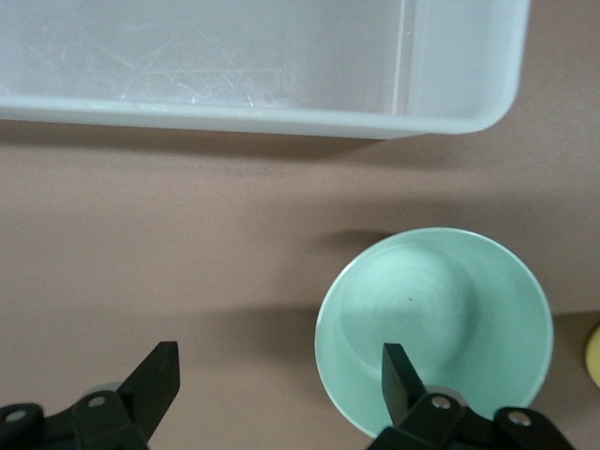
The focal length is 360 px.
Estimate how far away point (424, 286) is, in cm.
22.5
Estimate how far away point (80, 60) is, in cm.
21.5
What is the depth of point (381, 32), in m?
0.21
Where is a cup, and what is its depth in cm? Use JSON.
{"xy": [442, 292], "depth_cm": 22.5}
